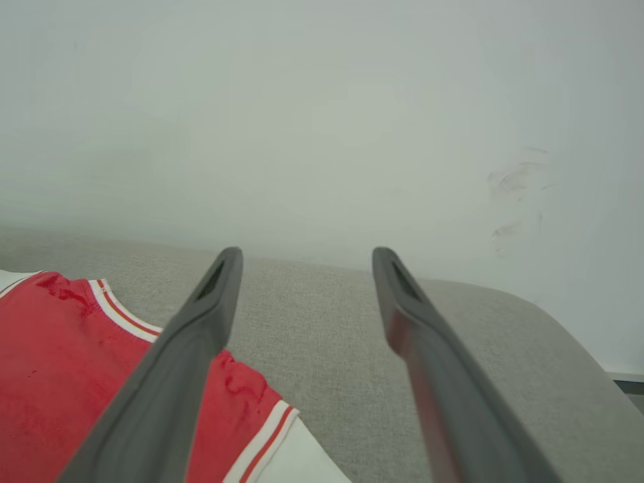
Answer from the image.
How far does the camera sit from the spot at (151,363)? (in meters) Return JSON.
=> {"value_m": 0.067}
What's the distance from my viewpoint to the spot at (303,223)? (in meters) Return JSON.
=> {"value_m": 0.601}
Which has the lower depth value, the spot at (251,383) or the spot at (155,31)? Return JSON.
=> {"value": "spot at (251,383)"}
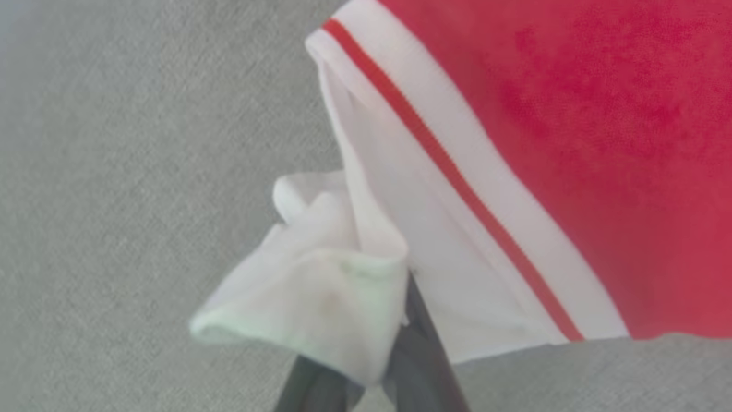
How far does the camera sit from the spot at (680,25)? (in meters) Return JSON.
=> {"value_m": 0.145}
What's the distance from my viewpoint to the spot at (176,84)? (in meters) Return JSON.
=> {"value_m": 0.214}
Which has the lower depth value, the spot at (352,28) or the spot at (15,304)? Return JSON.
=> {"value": "spot at (352,28)"}
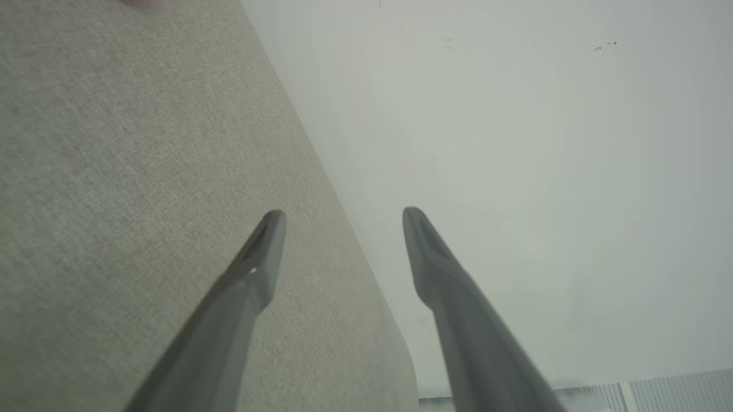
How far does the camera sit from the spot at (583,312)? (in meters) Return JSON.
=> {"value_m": 0.894}
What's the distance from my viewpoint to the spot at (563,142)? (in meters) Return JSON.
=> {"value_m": 0.615}
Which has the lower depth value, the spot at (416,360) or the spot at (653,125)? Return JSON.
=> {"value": "spot at (653,125)"}
